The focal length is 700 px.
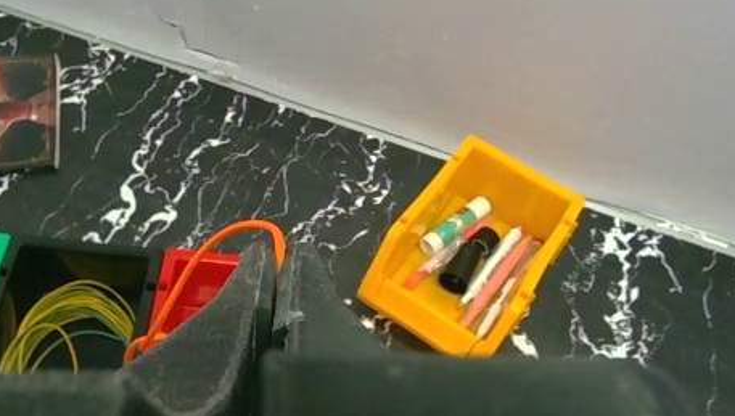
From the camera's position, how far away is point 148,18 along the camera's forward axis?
2.474ft

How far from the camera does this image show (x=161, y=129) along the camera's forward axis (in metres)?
0.707

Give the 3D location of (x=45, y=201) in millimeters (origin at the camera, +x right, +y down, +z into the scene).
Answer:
(-305, -6, 638)

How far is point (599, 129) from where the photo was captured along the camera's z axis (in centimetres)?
68.3

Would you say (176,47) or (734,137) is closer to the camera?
(734,137)

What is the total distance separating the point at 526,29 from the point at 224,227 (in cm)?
32.9

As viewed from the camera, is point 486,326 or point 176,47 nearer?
point 486,326

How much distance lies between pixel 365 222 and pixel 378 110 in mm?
137

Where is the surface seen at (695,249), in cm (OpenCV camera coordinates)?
(32.2, 4.0, 71.1)

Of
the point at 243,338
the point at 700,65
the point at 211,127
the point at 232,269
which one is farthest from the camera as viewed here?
the point at 211,127

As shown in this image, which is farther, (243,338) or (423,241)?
(423,241)

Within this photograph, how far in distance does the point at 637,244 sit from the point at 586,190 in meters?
0.075

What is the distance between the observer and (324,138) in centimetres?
73.0

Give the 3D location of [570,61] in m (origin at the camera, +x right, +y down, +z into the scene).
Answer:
(0.181, -0.132, 0.634)

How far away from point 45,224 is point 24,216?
22 millimetres

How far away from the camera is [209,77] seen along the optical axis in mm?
758

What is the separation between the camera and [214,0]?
2.316 ft

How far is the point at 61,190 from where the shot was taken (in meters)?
0.649

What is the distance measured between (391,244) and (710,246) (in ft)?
1.139

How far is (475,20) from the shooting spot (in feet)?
2.068

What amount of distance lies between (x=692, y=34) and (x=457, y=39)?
19.5cm

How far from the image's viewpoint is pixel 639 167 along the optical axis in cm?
70.3

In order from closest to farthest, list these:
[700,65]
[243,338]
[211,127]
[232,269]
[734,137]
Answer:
1. [243,338]
2. [232,269]
3. [700,65]
4. [734,137]
5. [211,127]
